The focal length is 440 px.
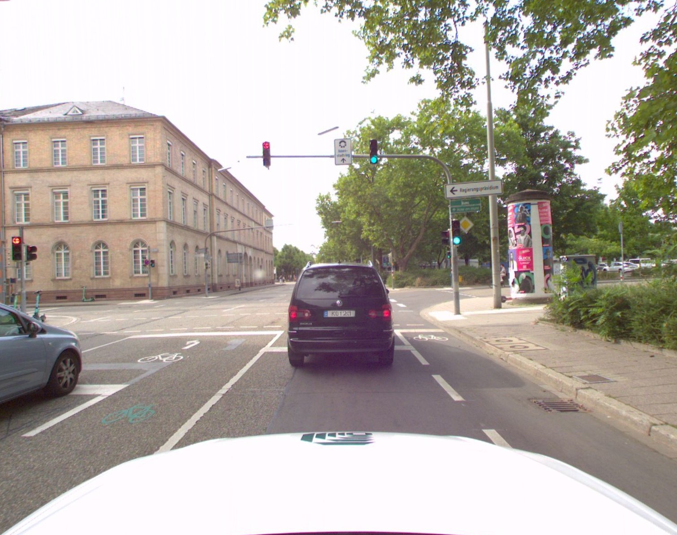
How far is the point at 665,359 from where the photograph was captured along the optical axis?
6.33 meters

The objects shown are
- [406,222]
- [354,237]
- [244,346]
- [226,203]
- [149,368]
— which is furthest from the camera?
[354,237]

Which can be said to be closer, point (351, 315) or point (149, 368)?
point (351, 315)

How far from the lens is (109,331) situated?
13.3 m

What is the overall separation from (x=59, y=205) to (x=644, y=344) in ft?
122

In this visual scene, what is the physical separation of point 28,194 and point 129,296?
1080 cm

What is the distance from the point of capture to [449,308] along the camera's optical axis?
16684 millimetres

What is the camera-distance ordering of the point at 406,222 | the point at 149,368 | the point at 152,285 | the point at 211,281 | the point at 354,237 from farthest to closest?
the point at 354,237
the point at 211,281
the point at 406,222
the point at 152,285
the point at 149,368

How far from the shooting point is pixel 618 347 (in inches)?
293

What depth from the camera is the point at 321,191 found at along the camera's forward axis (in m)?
59.7

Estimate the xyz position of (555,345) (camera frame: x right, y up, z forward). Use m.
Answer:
(3.91, -1.39, 7.96)

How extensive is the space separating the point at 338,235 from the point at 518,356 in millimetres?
53273

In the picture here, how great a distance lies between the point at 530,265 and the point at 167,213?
27.1m

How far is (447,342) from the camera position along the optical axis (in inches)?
367

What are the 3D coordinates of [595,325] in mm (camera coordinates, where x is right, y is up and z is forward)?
(4961, -1113, 8531)

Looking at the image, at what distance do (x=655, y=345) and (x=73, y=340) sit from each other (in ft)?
28.1

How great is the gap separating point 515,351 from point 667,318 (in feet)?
7.47

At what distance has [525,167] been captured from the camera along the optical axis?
35350mm

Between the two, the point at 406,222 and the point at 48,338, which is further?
the point at 406,222

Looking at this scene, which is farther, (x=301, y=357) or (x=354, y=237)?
(x=354, y=237)

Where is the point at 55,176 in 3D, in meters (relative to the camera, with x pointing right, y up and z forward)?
(-21.45, 6.80, 32.54)

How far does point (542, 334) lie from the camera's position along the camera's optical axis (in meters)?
9.13

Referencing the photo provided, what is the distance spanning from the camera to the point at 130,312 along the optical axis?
21000mm
